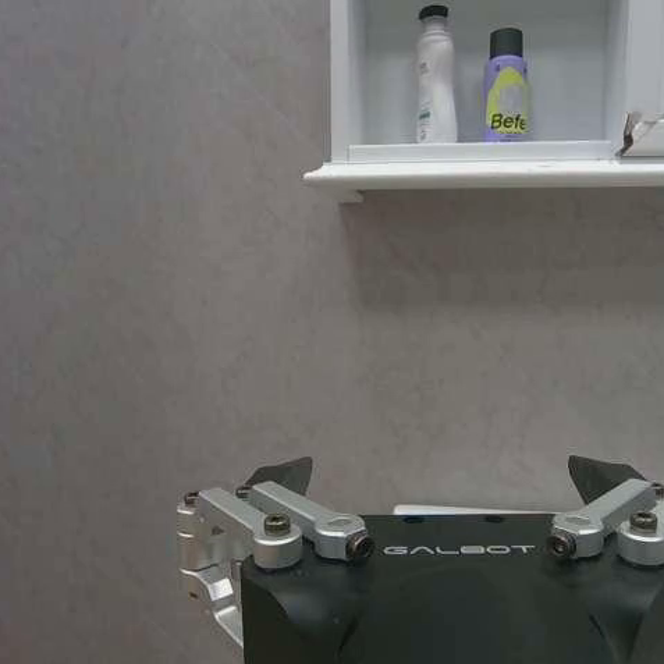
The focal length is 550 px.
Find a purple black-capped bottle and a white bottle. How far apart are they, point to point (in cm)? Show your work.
Purple black-capped bottle: pixel (508, 98), depth ~ 55.2 cm
White bottle: pixel (436, 112), depth ~ 56.7 cm
Gap in the image plane ~ 7.3 cm
Depth gap = 56.7 - 55.2 = 1.5 cm
Total distance = sqrt(gap in the image plane**2 + depth gap**2) = sqrt(7.3**2 + 1.5**2) = 7.5 cm
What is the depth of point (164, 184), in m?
0.677
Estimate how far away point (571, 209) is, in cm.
61.5
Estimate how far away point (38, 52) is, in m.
0.676
